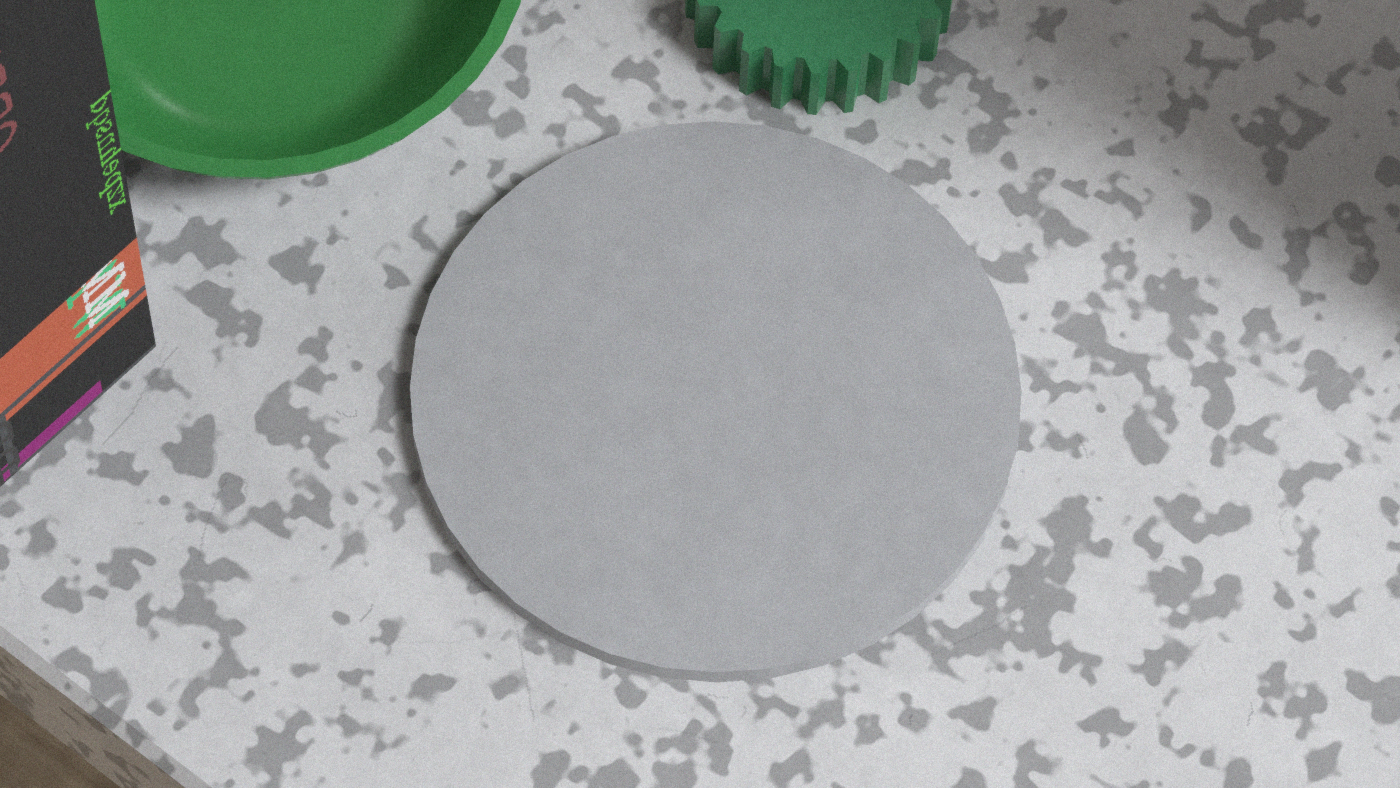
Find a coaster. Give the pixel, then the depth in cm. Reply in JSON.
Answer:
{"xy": [715, 401], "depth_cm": 72.2}

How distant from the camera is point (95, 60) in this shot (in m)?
0.646

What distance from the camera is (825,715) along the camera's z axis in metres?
0.704

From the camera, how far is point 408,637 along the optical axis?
2.324ft

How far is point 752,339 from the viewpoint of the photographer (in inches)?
28.62

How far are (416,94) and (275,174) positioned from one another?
3.1 cm

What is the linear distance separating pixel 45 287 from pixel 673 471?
101 mm

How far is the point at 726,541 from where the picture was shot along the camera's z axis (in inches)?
28.03

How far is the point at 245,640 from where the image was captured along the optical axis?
2.321ft

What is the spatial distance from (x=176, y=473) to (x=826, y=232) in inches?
4.23

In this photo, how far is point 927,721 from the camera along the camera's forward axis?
704mm

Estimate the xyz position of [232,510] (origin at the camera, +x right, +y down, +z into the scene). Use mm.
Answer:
(-71, 18, 717)

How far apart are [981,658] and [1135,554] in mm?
30

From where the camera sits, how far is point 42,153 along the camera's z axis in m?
0.652

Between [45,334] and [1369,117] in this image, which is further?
[1369,117]

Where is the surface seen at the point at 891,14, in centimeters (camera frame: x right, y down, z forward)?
(3.0, -6.0, 74.2)
